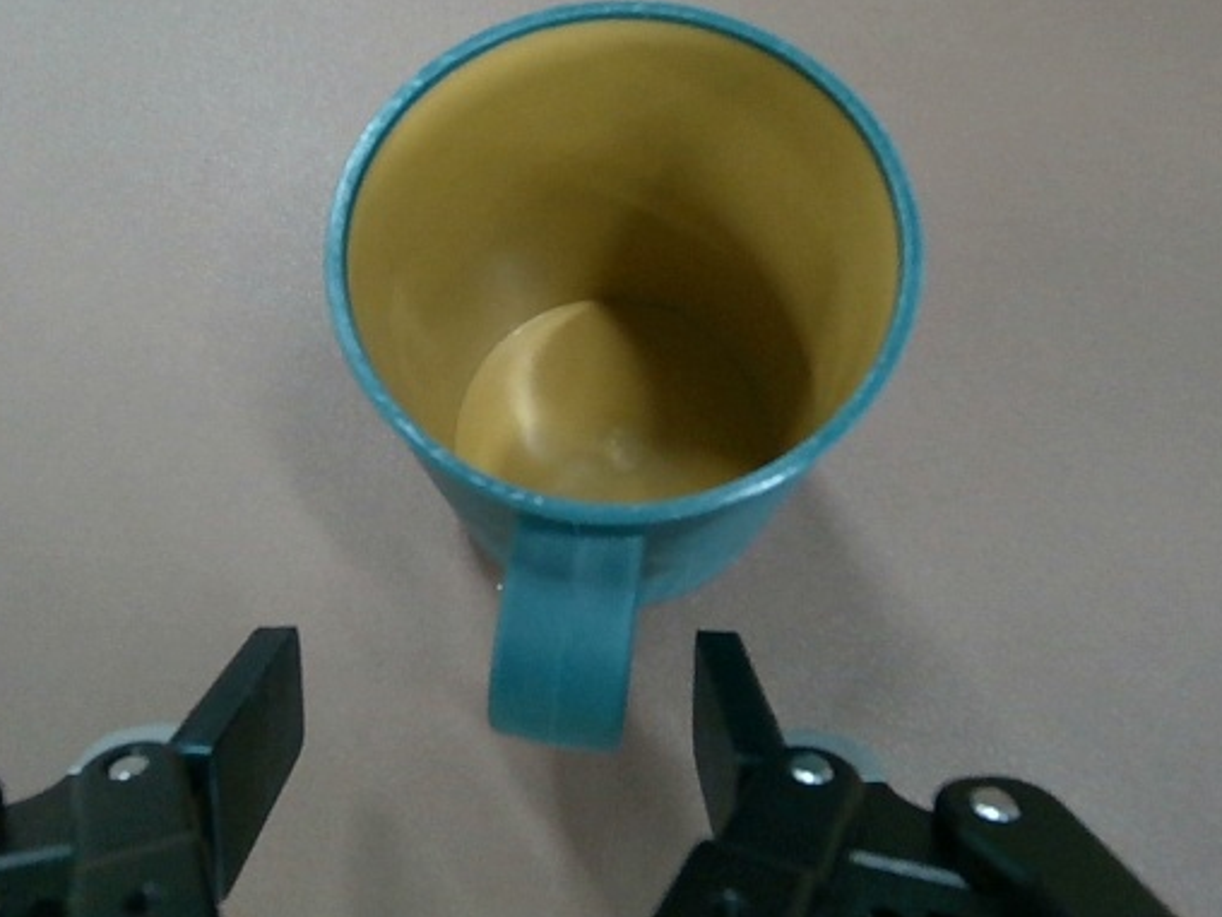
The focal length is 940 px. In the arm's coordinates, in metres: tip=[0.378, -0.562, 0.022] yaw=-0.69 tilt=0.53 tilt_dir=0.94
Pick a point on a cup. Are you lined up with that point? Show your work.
Cup: pixel (624, 234)
Spot straight below the gripper: (495, 704)
Error right in the image ~ 0.027 m
Error up in the image ~ 0.095 m
Image right, in the arm's axes = (cos(yaw), sin(yaw)) = (cos(-0.69), sin(-0.69)) = (0.771, -0.637)
Image up, in the arm's axes = (-sin(yaw), cos(yaw)) = (0.637, 0.771)
Move = error right * image right + error up * image up = 0.027 * (0.771, -0.637) + 0.095 * (0.637, 0.771) = (0.081, 0.056) m
New position = tip + move = (0.378, -0.562) + (0.081, 0.056) = (0.459, -0.506) m
Length of the move = sqrt(0.081**2 + 0.056**2) = 0.098 m
Lined up (within 0.02 m)? 0.098 >= 0.02, so no
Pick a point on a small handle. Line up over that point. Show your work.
Small handle: pixel (571, 581)
Spot straight below the gripper: (495, 704)
Error right in the image ~ 0.015 m
Error up in the image ~ 0.011 m
Image right, in the arm's axes = (cos(yaw), sin(yaw)) = (cos(-0.69), sin(-0.69)) = (0.771, -0.637)
Image up, in the arm's axes = (-sin(yaw), cos(yaw)) = (0.637, 0.771)
Move = error right * image right + error up * image up = 0.015 * (0.771, -0.637) + 0.011 * (0.637, 0.771) = (0.019, -0.001) m
New position = tip + move = (0.378, -0.562) + (0.019, -0.001) = (0.397, -0.563) m
Length of the move = sqrt(0.019**2 + (-0.001)**2) = 0.019 m
Lined up before the move (within 0.02 m)? 0.019 < 0.02, so yes
